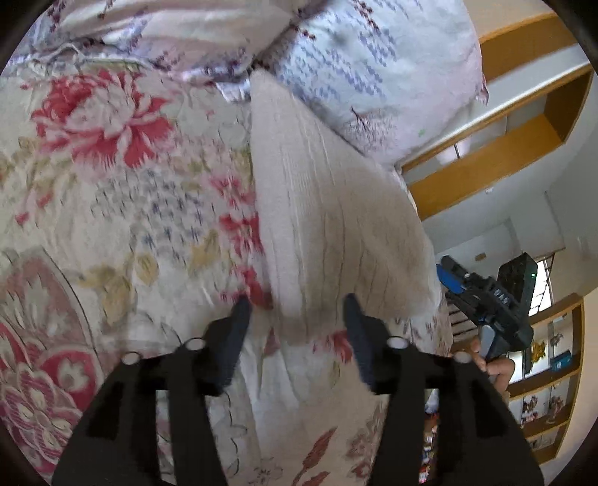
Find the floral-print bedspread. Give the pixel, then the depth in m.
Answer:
[112,209], 0.091 m

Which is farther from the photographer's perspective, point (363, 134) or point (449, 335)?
point (449, 335)

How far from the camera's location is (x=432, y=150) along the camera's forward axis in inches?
26.52

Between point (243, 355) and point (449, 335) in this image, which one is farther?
point (449, 335)

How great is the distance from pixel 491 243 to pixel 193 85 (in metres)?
3.477

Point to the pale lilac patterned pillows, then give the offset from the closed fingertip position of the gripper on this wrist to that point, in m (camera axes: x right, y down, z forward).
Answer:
(359, 64), offset (0.083, -0.276, 0.099)

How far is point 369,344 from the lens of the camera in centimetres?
7.8

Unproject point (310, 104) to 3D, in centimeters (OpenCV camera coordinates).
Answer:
(1.7, -19.6, 27.8)

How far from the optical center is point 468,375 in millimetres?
53

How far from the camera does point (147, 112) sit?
0.400 feet

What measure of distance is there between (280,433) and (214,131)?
0.734 feet

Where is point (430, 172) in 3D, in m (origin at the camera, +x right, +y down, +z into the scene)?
(1.013, -0.551, 1.482)

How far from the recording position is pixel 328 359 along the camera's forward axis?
0.155 meters

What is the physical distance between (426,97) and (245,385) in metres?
0.452

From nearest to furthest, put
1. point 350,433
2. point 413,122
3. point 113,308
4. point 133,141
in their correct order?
point 113,308 → point 133,141 → point 350,433 → point 413,122

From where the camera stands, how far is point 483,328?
0.222 meters

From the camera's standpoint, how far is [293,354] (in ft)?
0.451

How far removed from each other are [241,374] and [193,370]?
5.5 centimetres

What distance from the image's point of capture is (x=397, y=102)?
294mm
